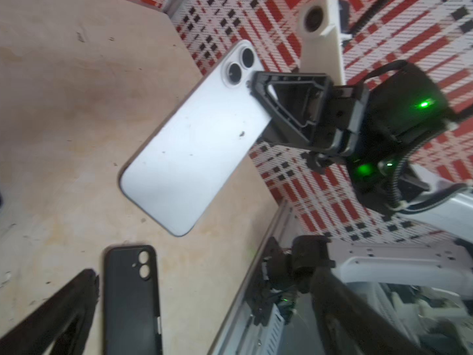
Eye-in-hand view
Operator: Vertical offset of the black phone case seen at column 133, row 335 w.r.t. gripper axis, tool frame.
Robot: 22.3 cm down
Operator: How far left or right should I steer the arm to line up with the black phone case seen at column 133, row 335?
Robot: 8.7 cm to the left
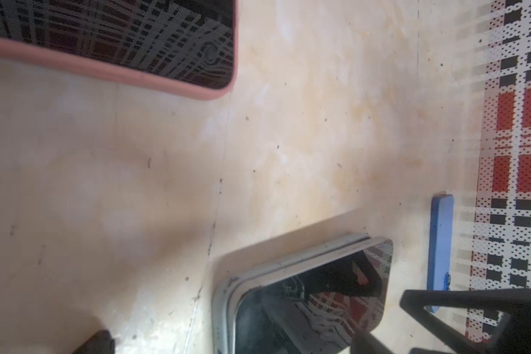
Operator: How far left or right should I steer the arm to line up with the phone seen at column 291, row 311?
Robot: 3.5 cm to the right
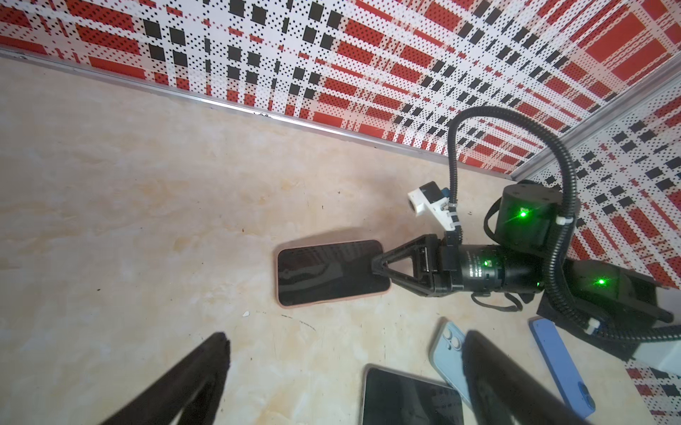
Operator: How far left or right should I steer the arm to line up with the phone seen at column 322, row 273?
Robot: 2.8 cm to the left
